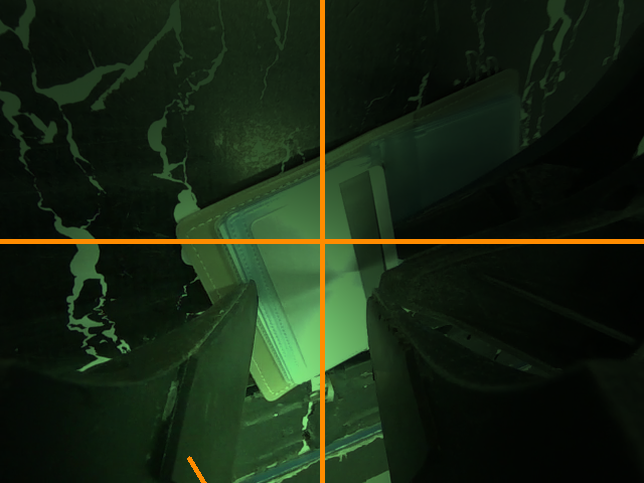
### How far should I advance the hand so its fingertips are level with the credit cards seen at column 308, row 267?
0.4 inches.

